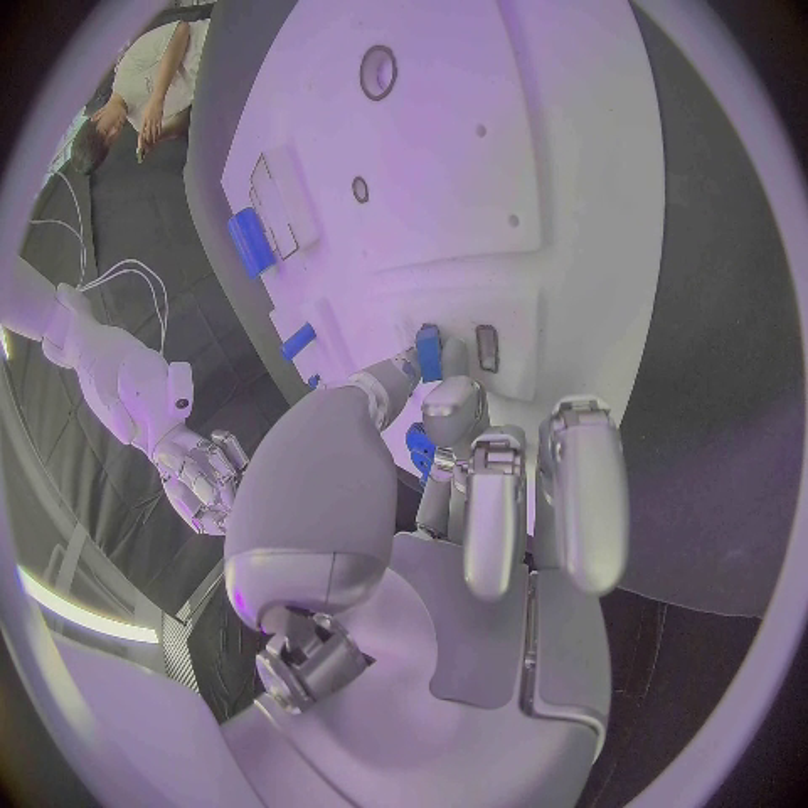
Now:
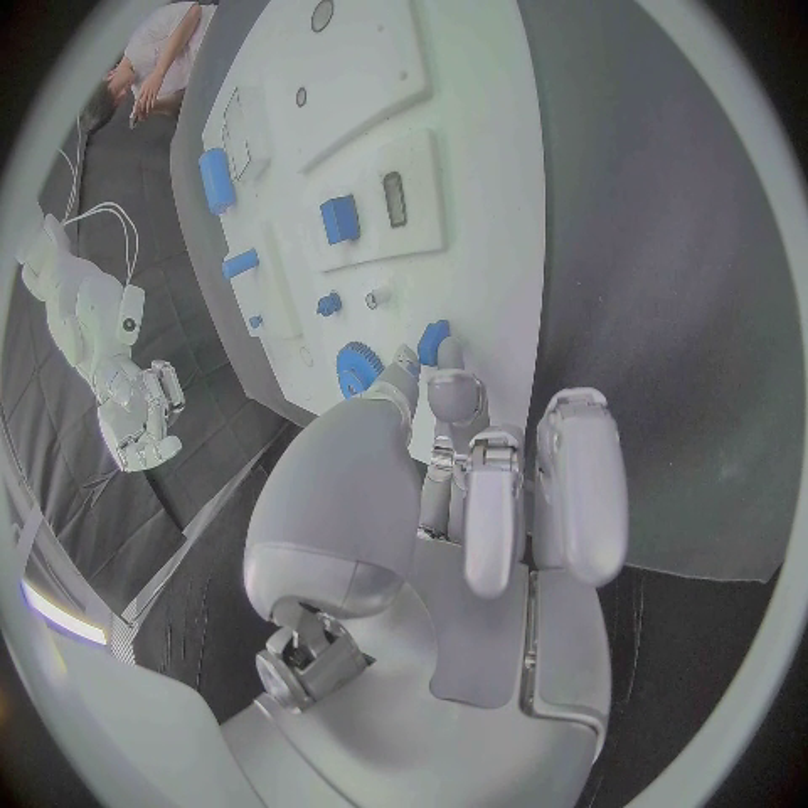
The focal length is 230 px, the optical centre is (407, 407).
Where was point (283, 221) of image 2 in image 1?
[344, 306]
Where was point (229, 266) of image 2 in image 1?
[288, 347]
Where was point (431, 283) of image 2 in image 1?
[516, 413]
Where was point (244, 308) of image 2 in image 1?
[298, 362]
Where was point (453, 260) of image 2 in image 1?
[541, 404]
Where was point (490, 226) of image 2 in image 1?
[582, 392]
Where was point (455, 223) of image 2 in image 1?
[549, 379]
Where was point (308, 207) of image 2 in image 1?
[378, 308]
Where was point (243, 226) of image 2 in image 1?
[289, 289]
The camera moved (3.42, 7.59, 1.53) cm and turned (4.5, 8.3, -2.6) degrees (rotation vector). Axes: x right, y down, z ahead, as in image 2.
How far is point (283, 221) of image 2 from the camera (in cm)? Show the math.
Match in image 1: (344, 306)
Lens distortion: too large to triangulate
Depth ≈ 16.3 cm
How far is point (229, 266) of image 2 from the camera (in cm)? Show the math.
Match in image 1: (288, 347)
Lens distortion: too large to triangulate
Depth ≈ 17.2 cm
